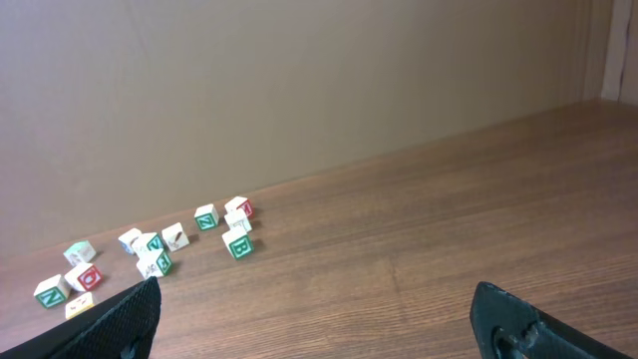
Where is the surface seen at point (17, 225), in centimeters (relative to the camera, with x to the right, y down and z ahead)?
(-61.0, 9.7, 65.5)

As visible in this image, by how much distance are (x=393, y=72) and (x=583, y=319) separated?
44.6 centimetres

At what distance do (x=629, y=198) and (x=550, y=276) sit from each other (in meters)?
0.159

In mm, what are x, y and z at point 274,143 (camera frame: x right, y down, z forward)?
(-78, -67, 615)

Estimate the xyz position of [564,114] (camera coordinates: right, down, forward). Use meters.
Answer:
(0.454, -0.117, 0.583)

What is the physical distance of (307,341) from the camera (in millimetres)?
303

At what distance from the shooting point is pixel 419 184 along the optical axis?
498 mm

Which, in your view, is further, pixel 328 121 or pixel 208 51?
pixel 328 121

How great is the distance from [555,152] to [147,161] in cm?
69.4

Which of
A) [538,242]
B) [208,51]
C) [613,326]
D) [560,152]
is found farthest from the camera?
[208,51]

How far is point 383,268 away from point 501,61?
18.08 inches

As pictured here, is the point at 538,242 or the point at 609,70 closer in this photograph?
the point at 538,242

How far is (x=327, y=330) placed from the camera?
30.8 centimetres

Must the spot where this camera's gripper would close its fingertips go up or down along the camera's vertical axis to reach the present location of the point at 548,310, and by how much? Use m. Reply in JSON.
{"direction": "down", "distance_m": 0.075}

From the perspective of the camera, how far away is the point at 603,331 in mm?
240

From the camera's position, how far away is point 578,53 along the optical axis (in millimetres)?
577

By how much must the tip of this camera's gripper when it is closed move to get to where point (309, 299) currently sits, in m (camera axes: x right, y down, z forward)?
(-0.007, 0.096, 0.254)

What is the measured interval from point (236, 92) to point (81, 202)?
0.394m

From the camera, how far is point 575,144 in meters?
0.483

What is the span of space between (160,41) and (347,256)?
45.4 cm

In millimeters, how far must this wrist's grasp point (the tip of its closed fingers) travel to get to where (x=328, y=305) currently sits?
258

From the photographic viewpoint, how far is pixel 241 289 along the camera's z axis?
1.287 feet

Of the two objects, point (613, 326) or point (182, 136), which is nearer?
point (613, 326)

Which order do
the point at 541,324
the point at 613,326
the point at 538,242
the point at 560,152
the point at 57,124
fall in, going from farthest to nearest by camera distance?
the point at 57,124 → the point at 560,152 → the point at 538,242 → the point at 613,326 → the point at 541,324

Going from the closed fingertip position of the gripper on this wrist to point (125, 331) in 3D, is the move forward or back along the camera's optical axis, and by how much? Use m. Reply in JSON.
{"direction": "back", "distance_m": 0.017}

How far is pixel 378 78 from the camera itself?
1.890ft

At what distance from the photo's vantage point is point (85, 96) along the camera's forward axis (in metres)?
0.557
